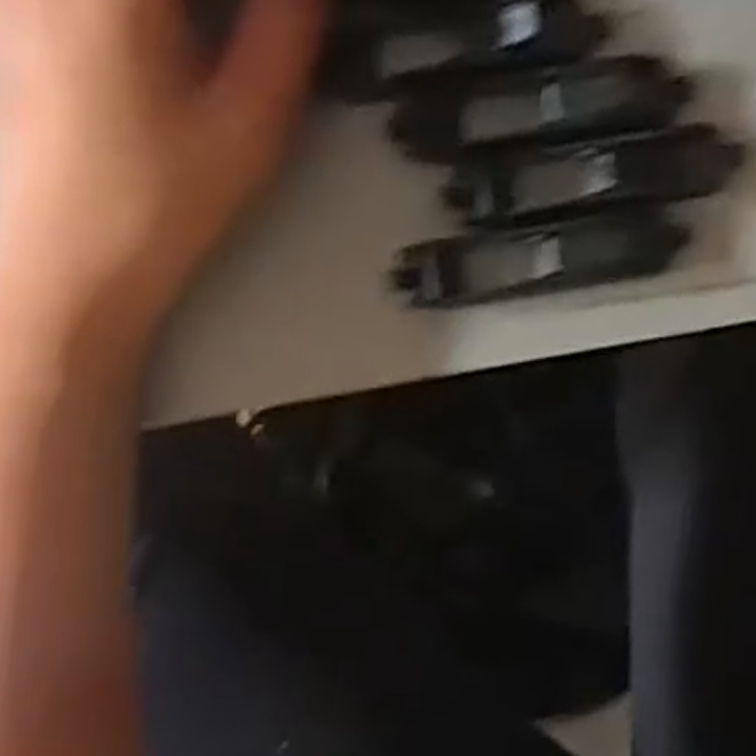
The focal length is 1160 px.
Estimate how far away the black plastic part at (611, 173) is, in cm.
29.4
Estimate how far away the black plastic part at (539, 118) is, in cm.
29.2
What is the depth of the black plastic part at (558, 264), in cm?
29.9
